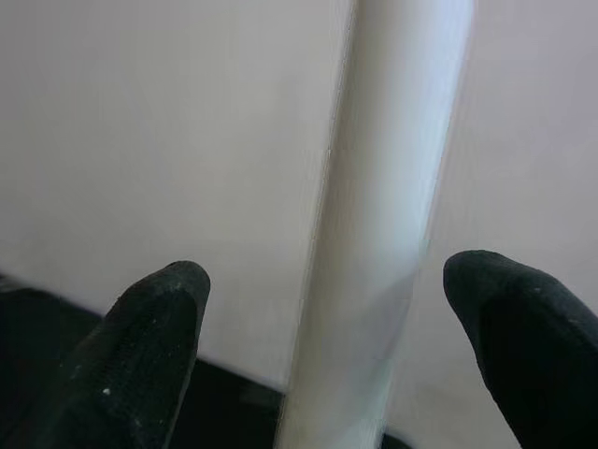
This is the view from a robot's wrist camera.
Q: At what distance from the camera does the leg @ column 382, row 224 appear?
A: approximately 0.090 metres
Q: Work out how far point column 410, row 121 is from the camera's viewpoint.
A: approximately 0.087 metres
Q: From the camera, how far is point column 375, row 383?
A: approximately 0.095 metres
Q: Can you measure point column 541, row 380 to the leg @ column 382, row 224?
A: approximately 0.043 metres
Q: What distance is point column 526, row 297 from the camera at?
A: approximately 0.070 metres
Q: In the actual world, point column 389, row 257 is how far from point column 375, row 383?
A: approximately 0.033 metres
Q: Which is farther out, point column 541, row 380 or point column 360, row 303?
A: point column 360, row 303
